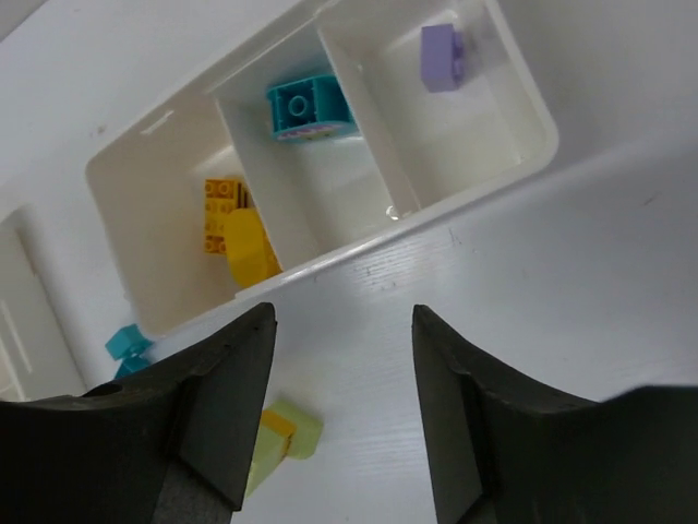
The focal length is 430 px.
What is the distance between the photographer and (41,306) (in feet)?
1.525

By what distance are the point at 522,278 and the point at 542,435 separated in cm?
26.4

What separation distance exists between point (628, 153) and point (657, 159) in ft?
0.052

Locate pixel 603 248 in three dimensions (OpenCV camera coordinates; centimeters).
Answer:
(15.8, -0.7, 27.3)

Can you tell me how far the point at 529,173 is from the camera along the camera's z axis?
199 millimetres

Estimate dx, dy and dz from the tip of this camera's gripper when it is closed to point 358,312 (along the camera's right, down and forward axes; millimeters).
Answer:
(6, 24, 191)

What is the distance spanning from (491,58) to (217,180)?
8.84 inches

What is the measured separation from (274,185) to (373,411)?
0.194m

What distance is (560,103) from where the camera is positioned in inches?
10.75

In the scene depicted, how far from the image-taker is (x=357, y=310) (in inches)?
13.41

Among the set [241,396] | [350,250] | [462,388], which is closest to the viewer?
[462,388]

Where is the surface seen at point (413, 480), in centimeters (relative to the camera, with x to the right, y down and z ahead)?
(4.4, 17.7, 33.9)

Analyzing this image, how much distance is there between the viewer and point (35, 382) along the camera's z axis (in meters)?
0.426

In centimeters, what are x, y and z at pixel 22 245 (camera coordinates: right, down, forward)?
(-38.3, -1.6, 48.1)

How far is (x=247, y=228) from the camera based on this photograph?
0.326 metres

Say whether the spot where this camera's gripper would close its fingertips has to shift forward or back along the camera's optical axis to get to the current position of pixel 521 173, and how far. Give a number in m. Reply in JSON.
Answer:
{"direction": "forward", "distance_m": 0.051}

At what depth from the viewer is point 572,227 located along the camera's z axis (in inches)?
10.96

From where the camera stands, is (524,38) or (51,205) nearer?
(524,38)

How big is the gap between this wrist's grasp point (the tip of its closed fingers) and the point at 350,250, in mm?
90

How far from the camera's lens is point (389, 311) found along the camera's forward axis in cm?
33.0

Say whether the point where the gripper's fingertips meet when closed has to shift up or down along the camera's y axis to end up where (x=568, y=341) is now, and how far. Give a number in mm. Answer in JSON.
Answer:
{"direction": "down", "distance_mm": 36}

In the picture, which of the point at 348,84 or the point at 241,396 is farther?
the point at 348,84

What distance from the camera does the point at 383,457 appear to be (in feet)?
1.137

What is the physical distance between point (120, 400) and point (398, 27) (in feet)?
0.962

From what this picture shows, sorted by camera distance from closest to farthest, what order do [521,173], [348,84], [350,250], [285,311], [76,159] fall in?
[521,173] < [350,250] < [348,84] < [285,311] < [76,159]

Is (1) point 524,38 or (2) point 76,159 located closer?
(1) point 524,38

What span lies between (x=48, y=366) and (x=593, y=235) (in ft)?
1.712
